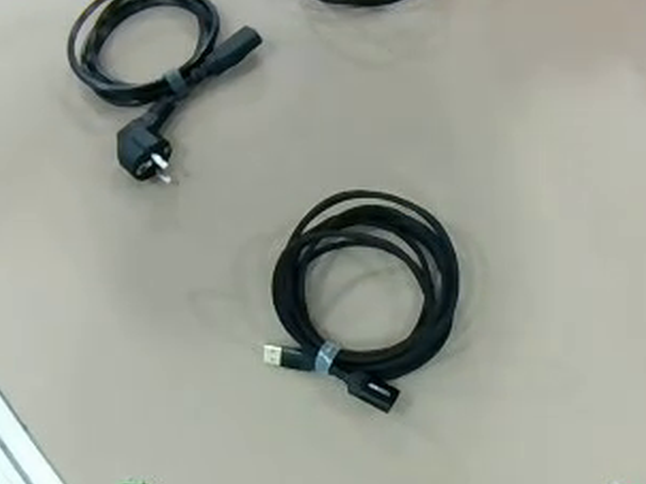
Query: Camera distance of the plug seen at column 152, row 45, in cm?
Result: In camera coordinates, the plug seen at column 152, row 45 has a depth of 63.2 cm.
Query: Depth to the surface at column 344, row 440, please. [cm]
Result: The surface at column 344, row 440 sits 49.6 cm from the camera.
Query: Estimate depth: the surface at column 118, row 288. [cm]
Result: In this image, the depth of the surface at column 118, row 288 is roughly 55.6 cm.
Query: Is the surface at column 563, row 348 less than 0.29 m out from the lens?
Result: no
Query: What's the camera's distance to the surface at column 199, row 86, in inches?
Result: The z-distance from the camera to the surface at column 199, row 86 is 24.0 in.
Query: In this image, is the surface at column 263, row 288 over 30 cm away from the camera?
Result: yes
